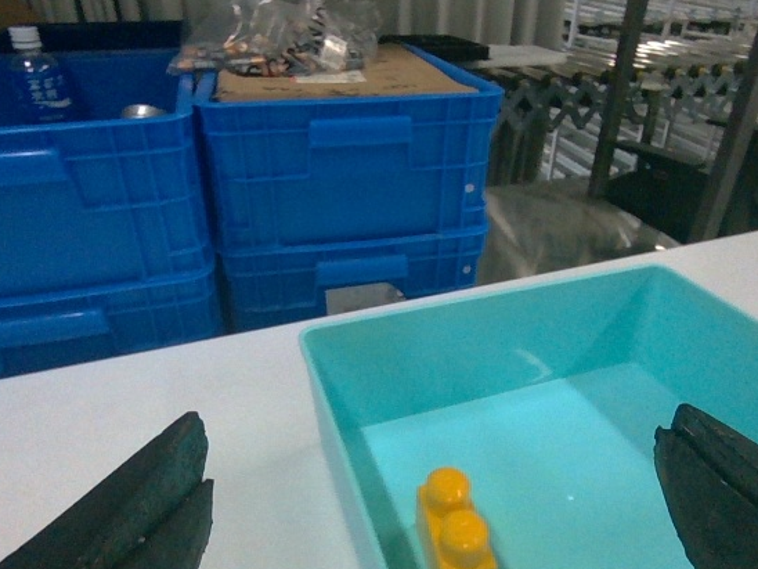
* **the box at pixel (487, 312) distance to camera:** 43.6cm
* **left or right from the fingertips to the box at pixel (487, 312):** right
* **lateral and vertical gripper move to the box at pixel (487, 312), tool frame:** right by 6.7cm / down by 16.4cm
